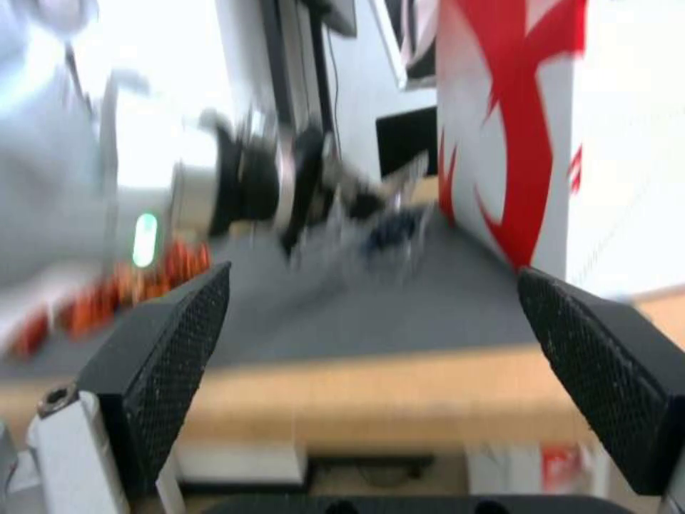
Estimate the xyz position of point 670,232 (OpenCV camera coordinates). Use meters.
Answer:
(0.232, -0.014, 0.244)

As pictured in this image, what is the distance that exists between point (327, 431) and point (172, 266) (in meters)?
0.34

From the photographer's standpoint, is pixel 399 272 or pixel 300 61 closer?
pixel 399 272

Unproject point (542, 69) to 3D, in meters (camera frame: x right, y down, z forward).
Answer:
(0.137, -0.097, 0.236)

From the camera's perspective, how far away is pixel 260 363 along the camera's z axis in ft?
0.90

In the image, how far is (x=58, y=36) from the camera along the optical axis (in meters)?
0.61

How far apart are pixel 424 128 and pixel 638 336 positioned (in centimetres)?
298.4

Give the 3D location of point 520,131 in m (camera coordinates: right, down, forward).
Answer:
(0.139, -0.074, 0.270)

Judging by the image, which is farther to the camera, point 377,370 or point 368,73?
point 368,73

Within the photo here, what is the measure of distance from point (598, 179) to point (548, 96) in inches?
2.11

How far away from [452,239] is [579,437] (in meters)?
0.26

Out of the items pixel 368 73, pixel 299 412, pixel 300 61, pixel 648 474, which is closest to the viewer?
pixel 648 474

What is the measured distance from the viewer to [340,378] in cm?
24.2

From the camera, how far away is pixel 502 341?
241mm

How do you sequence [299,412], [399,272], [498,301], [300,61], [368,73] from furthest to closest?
[368,73]
[300,61]
[399,272]
[498,301]
[299,412]

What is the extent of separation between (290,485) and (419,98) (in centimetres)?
238.2

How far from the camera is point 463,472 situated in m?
1.12

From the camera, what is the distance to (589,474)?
33.31 inches

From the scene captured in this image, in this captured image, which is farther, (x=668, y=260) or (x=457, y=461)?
(x=457, y=461)

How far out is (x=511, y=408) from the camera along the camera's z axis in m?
0.19

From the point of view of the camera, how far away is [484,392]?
0.21 m

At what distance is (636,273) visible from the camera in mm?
248
